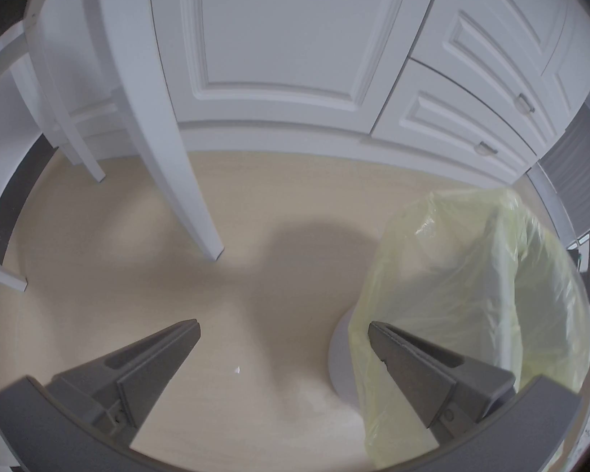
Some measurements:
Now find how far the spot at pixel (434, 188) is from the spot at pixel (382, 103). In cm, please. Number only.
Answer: 31.5
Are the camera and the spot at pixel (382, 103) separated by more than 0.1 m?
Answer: Yes
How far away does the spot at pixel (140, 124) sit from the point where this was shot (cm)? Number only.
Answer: 7.5
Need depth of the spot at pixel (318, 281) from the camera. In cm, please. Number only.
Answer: 29.0
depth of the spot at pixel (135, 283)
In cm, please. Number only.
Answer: 23.1
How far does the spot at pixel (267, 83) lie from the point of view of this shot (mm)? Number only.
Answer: 259
